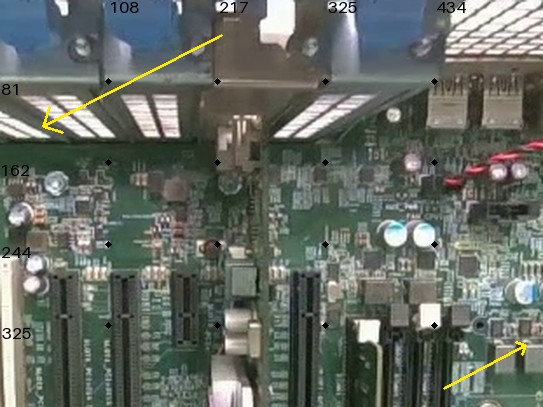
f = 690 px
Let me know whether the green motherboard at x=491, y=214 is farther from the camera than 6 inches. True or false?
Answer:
True
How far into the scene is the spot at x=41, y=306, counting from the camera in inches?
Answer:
Approximately 8.9 inches
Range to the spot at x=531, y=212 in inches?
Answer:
Approximately 9.6 inches
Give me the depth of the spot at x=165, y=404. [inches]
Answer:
Approximately 9.1 inches
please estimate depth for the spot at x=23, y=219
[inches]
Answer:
Approximately 8.7 inches
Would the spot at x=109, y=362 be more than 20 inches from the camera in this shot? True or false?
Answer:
False
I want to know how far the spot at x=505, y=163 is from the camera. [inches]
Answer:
Approximately 9.4 inches
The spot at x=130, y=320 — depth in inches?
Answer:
Approximately 9.0 inches
